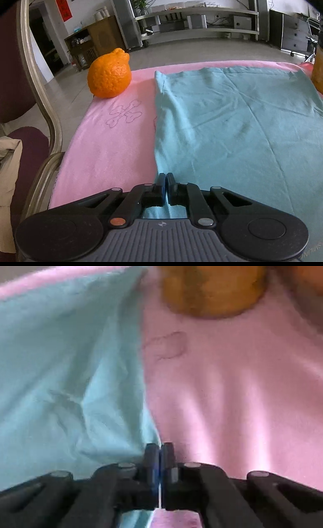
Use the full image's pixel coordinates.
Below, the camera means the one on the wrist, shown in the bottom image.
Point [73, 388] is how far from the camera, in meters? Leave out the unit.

0.191

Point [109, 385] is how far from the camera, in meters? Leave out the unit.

0.189

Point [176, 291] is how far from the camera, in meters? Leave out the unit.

0.214

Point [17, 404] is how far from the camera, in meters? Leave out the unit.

0.189

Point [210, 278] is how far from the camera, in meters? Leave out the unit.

0.200

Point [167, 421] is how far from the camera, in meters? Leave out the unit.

0.166

